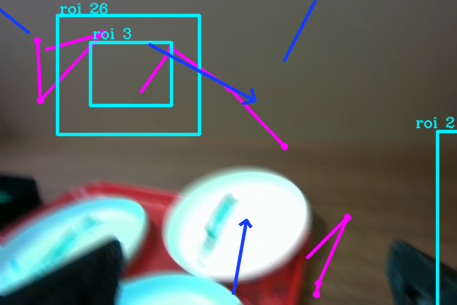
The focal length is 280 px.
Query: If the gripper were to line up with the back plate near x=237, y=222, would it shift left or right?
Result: From the hand's current position, the back plate near x=237, y=222 is to the left.
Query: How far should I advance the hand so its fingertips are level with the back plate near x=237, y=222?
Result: Along the gripper's pointing direction, the back plate near x=237, y=222 lies ahead of the fingertips by 21.8 cm.
